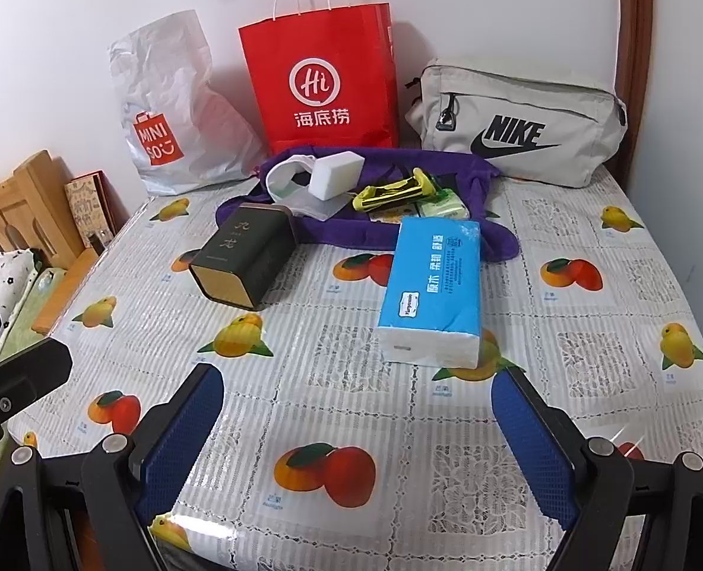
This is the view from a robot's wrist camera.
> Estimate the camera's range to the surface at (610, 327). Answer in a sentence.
It's roughly 12.5in from the lens.
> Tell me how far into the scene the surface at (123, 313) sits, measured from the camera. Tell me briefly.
Close to 16.9in.
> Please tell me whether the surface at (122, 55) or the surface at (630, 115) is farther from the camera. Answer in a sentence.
The surface at (630, 115) is further.
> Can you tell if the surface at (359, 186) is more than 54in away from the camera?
no
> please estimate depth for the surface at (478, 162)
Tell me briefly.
Close to 20.0in.
